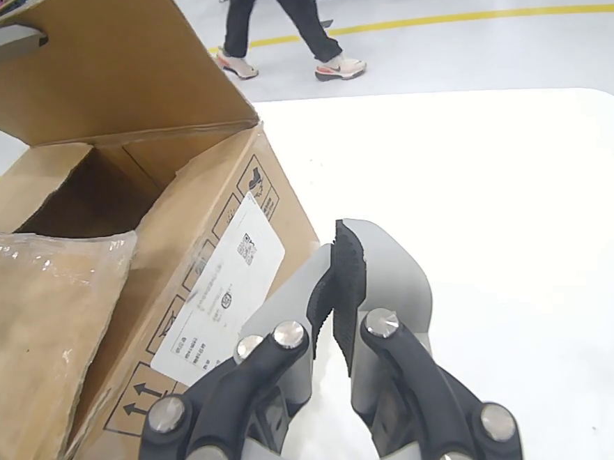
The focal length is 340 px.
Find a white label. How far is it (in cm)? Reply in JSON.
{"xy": [232, 286], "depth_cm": 21.9}
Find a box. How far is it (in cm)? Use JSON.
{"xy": [143, 137], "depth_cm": 27.7}
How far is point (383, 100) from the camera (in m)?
0.50
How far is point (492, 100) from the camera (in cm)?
43.6
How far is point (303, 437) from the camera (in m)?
0.26
